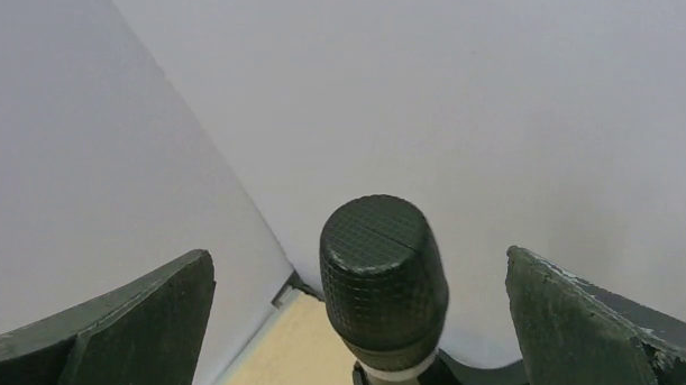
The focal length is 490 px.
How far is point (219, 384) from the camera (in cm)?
64.4
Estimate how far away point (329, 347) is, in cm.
62.3
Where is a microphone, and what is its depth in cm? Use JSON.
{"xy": [381, 262], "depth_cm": 15.6}
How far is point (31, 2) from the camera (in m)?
0.431
